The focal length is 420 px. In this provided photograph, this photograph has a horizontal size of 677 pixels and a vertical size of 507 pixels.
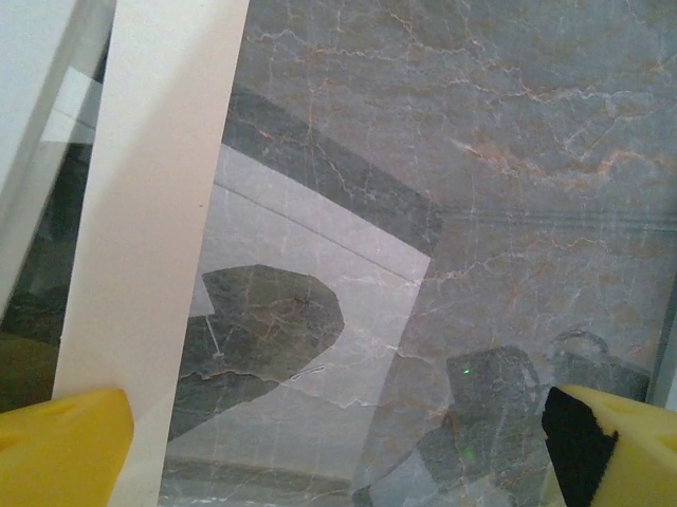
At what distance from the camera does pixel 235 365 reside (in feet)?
0.402

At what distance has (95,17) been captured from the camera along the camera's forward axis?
0.305 feet

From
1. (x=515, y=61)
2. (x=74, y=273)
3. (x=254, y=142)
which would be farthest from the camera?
(x=515, y=61)

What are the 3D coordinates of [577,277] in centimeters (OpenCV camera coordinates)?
(11.6, 1.1, 19.7)

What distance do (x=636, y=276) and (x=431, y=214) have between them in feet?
0.488

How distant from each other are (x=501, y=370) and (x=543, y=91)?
11.9 centimetres

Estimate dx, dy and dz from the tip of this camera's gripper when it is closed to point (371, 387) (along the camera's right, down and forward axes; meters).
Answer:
(0.012, 0.012, 0.053)

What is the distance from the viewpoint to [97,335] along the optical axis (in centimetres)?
9.3

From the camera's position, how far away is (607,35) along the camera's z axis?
18.9 cm

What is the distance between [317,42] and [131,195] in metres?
0.072

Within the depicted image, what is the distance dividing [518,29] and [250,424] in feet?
0.577

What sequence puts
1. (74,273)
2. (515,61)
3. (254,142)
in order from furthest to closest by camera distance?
(515,61) → (254,142) → (74,273)

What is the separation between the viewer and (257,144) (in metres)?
0.119

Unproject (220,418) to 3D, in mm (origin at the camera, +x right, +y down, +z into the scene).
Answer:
(-33, 48, 122)

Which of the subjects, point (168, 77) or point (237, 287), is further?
point (237, 287)

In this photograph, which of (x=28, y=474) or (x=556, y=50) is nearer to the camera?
(x=28, y=474)

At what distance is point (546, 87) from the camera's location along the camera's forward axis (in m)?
0.173

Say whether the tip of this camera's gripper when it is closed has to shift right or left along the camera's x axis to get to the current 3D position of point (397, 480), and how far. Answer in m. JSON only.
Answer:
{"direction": "right", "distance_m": 0.023}

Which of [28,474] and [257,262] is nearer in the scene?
[28,474]

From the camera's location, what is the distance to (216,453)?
0.401ft

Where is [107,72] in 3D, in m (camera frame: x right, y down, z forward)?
(-0.048, -0.039, 0.087)

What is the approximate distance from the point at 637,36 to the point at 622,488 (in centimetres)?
21.9

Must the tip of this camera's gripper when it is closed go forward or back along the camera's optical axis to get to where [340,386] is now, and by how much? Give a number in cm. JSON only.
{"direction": "forward", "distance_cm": 4.7}

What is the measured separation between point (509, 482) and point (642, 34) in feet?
0.735

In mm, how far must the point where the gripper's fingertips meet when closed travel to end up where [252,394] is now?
42

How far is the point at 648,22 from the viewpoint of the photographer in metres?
0.203

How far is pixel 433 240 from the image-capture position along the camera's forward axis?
0.502ft
